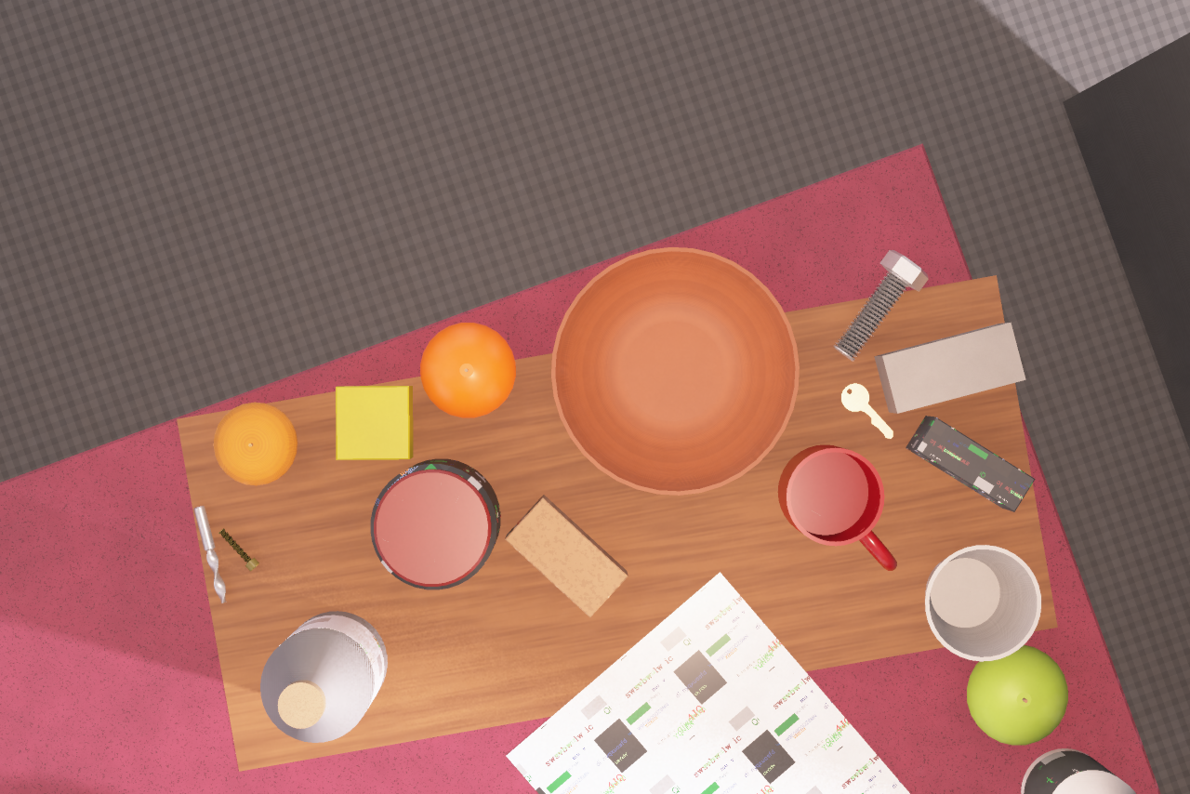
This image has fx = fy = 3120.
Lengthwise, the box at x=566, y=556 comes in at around 0.3 feet.
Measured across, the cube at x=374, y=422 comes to 0.2 feet.
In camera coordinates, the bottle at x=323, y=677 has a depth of 6.8 feet.
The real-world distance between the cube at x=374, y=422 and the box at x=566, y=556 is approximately 0.6 feet.
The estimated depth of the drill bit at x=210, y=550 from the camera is 7.6 feet.
